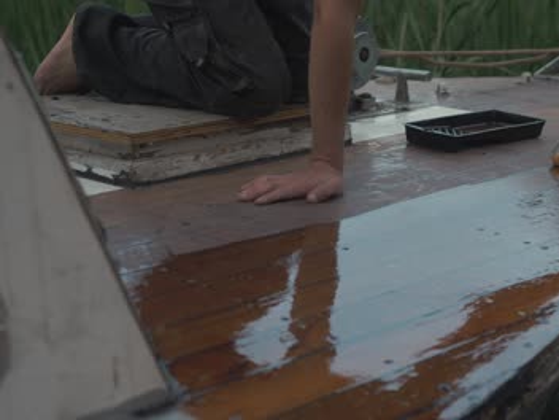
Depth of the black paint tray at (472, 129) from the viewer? about 3.46 meters
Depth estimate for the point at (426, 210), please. about 2.89 meters
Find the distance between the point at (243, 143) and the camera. about 3.21 meters
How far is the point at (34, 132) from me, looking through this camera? about 2.12 meters
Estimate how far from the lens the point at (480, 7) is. about 4.56 meters
